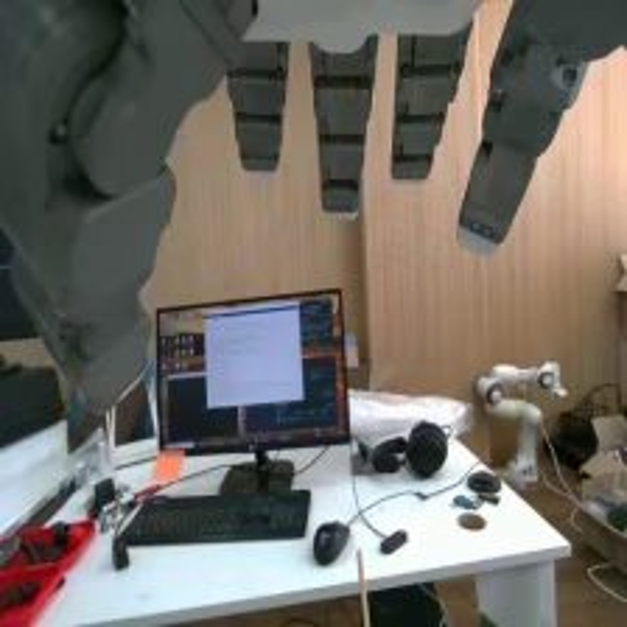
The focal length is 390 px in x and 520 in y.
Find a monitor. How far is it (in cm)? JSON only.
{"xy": [253, 370], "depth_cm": 106.3}
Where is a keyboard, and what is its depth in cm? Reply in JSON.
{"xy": [216, 516], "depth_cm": 91.1}
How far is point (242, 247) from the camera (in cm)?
270.0
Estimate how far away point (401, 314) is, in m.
2.556
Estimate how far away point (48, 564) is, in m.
0.815
